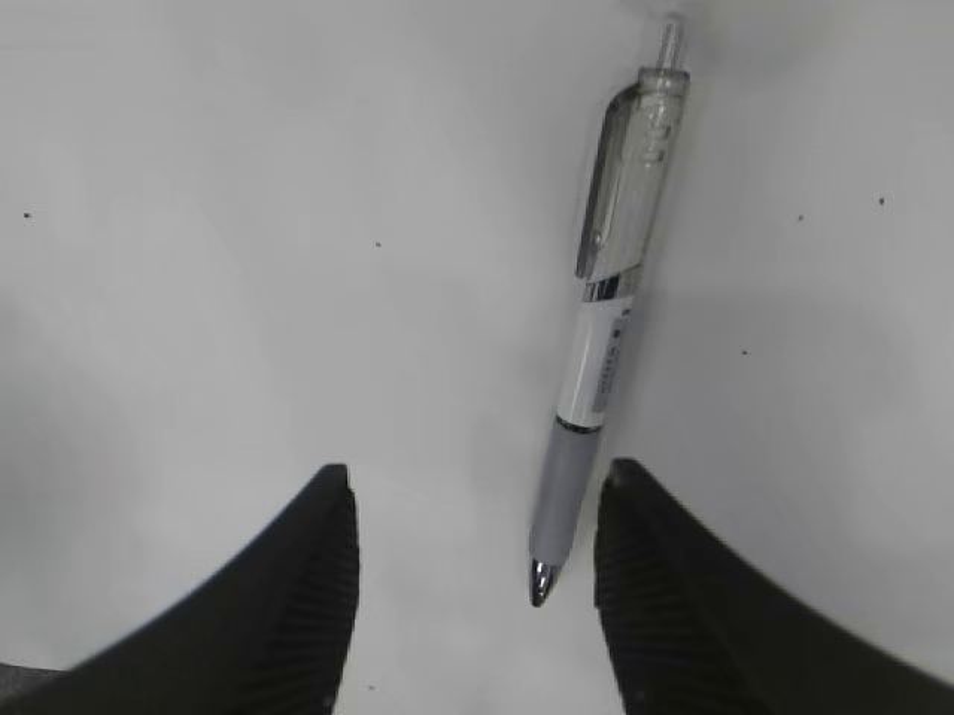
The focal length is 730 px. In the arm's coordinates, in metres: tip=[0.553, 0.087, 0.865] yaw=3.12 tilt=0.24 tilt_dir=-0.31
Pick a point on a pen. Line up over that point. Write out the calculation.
Pen: at (604, 343)
Spot straight below the gripper: (529, 334)
Gap right in the picture ≈ 0.019 m
Gap up in the picture ≈ 0.003 m
Picture right, in the arm's axes = (cos(yaw), sin(yaw)) = (cos(3.12), sin(3.12)) = (-1.000, 0.022)
Picture up, in the arm's axes = (-sin(yaw), cos(yaw)) = (-0.022, -1.000)
Move = gap right · picture right + gap up · picture up = 0.019 · (-1.000, 0.022) + 0.003 · (-0.022, -1.000) = (-0.019, -0.003) m
New position = tip + move = (0.553, 0.087) + (-0.019, -0.003) = (0.534, 0.084) m
Distance to move = √((-0.019)² + (-0.003)²) = 0.019 m
Lined up to begin with (within 0.02 m)? 0.019 < 0.02, so yes
